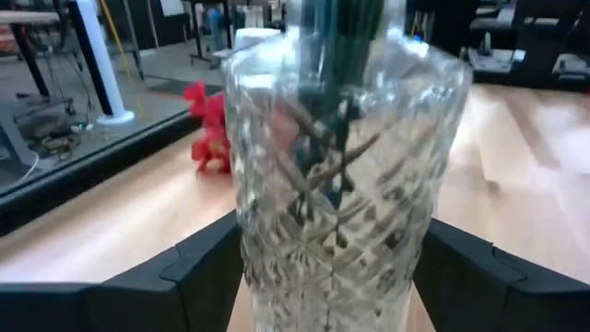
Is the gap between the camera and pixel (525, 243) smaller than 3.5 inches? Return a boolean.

false

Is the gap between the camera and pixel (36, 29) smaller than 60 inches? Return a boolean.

false

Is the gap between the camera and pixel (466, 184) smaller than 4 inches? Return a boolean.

false

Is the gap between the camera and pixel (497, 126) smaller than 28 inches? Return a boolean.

true

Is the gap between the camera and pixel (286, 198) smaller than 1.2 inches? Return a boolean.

false

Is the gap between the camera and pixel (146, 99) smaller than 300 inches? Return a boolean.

true

